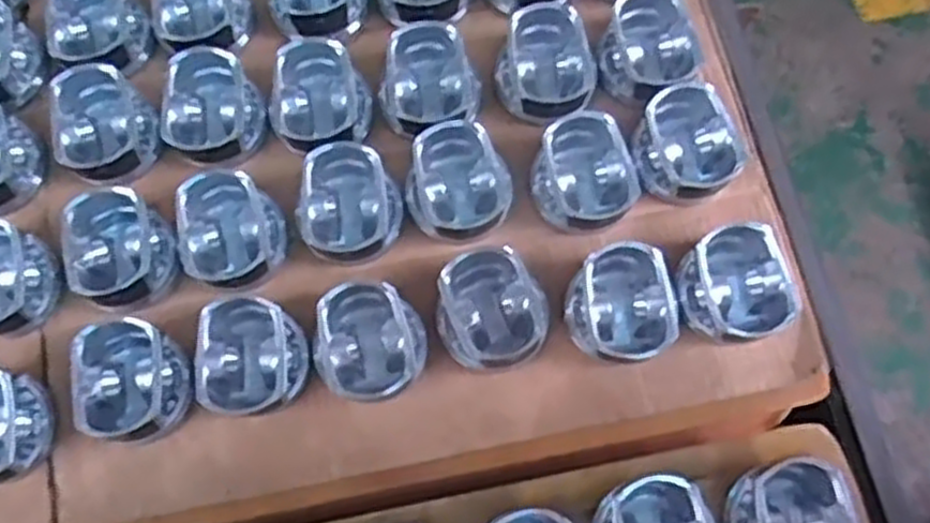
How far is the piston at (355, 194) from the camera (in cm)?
59.4
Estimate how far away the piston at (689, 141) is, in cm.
60.3
